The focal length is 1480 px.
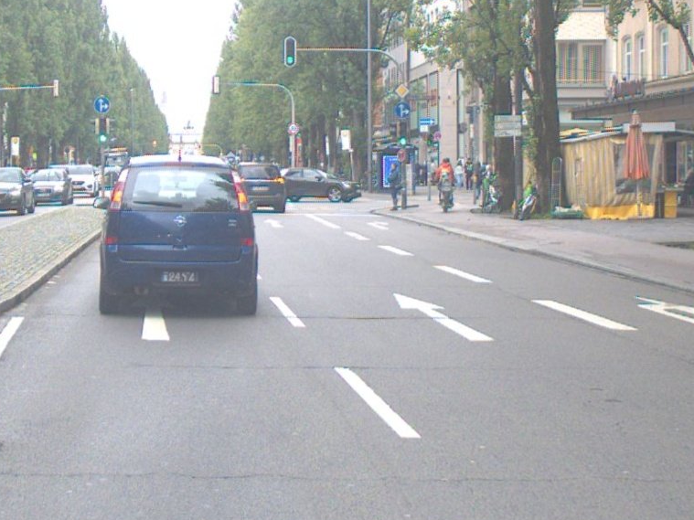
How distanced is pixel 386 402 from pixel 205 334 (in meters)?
4.12

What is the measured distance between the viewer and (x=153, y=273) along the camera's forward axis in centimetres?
1460

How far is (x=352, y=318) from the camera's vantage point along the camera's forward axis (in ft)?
50.9

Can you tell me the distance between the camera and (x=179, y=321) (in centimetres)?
1474

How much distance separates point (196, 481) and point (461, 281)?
43.1ft

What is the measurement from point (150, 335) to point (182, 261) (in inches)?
51.0

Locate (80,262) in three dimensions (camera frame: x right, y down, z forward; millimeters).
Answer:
(-4162, 48, 22911)

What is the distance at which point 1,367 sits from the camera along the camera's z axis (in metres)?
11.4

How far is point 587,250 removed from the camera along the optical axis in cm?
2726

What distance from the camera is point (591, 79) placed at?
81036 millimetres

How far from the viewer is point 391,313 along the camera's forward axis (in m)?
15.7

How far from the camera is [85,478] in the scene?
727 centimetres

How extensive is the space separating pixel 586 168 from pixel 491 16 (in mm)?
9345

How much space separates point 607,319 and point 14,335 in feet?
19.9

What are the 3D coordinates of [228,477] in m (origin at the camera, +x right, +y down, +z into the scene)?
(-0.60, 1.04, 7.50)

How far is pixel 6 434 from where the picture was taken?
844cm

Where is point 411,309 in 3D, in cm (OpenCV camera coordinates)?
(68, 50, 1609)

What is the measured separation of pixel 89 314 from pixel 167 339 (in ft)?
7.49
